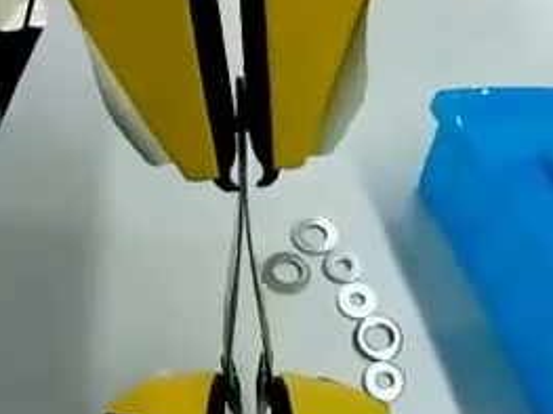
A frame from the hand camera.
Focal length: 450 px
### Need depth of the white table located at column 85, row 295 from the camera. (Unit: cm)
16.5 cm

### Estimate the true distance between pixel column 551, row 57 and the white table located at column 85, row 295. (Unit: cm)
43.6 cm

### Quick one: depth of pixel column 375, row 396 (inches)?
5.8 in

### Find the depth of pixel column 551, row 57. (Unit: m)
0.357 m

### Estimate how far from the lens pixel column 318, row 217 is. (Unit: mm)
204 mm

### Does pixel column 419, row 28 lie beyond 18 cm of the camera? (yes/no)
yes

